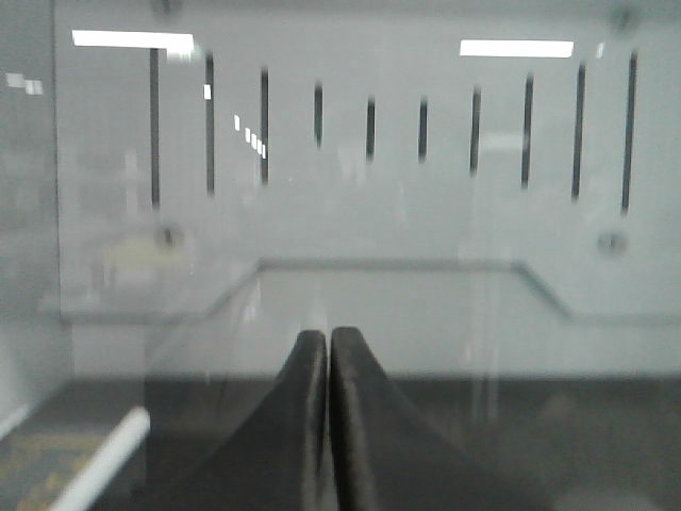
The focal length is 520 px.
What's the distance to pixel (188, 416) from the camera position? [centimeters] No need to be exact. 86 centimeters
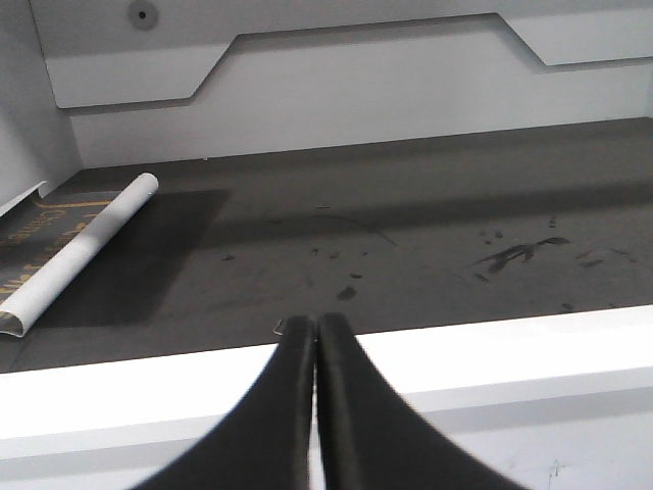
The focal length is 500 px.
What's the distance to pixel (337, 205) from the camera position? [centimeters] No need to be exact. 73 centimeters
